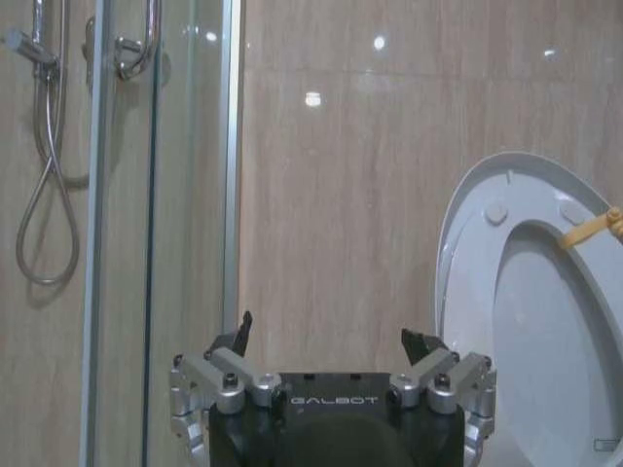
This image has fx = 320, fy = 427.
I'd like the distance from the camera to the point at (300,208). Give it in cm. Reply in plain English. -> The depth of the point at (300,208) is 82.4 centimeters.
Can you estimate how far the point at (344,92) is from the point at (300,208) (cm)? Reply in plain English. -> The distance of the point at (300,208) from the point at (344,92) is about 26.6 centimeters.
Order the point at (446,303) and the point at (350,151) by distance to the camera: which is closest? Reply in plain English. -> The nearer to the camera, of the point at (446,303) and the point at (350,151), is the point at (446,303).
